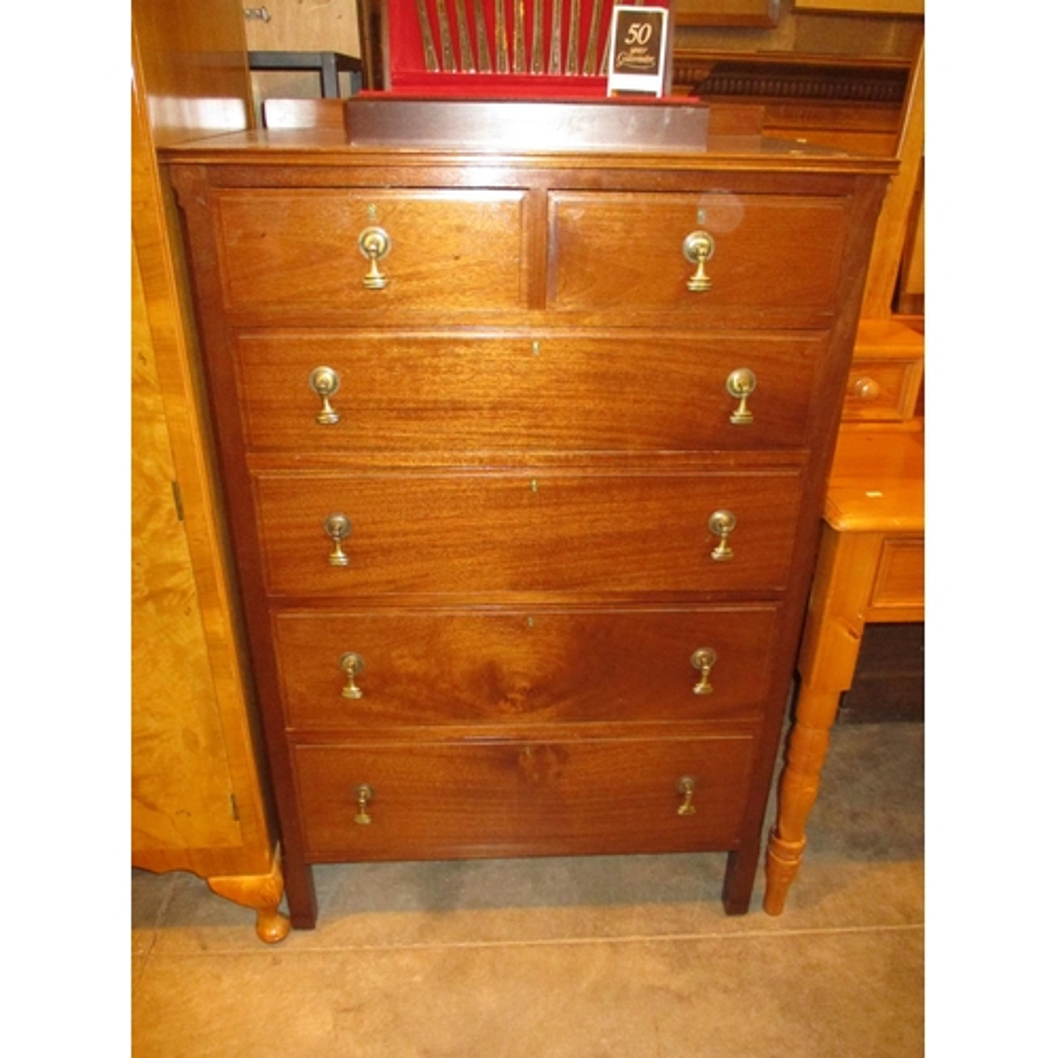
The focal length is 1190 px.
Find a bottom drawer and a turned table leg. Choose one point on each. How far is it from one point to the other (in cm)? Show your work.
Bottom drawer: at (523, 796), depth ~ 181.9 cm
Turned table leg: at (819, 695), depth ~ 178.6 cm
Gap across the image ~ 47.2 cm
Depth gap = 181.9 - 178.6 = 3.3 cm
Distance = sqrt(gap across the image**2 + depth gap**2) = sqrt(47.2**2 + 3.3**2) = 47.3 cm
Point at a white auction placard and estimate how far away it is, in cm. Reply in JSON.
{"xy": [640, 51], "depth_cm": 150.5}
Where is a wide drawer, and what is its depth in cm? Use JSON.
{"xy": [523, 392], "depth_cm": 153.7}
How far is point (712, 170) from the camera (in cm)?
143.7
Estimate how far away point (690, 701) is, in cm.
176.0
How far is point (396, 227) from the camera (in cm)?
144.7
